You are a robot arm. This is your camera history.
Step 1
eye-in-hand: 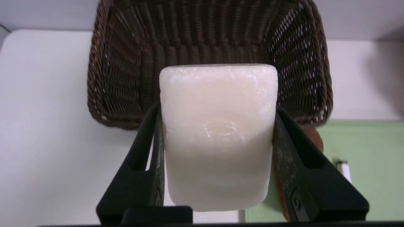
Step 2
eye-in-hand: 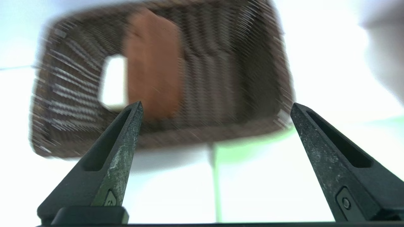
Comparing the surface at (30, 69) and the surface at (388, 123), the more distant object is the surface at (30, 69).
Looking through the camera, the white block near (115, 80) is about 31cm away.
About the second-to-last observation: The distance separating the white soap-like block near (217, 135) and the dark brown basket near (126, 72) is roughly 25cm.
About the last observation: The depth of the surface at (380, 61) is 33cm.
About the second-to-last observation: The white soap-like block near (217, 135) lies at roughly 11cm from the camera.
